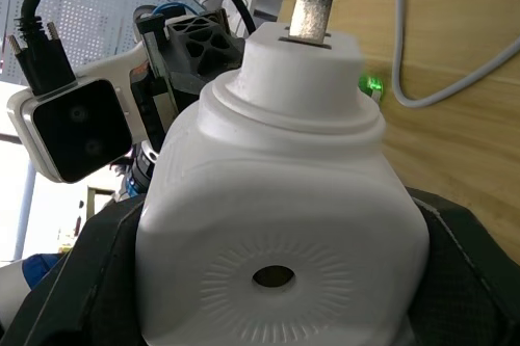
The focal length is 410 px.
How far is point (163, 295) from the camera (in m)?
0.079
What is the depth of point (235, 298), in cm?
8.2
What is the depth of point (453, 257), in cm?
7.0
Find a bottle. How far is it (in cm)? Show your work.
Position in the image: (284, 235)
Endpoints: (149, 190), (421, 217)
Apparent size = √((421 − 149)² + (217 − 190)²) = 273 px
True size ≈ 5.0 cm
Depth = focal length × true size / apparent size = 410 × 5.0 / 273 = 7.5 cm
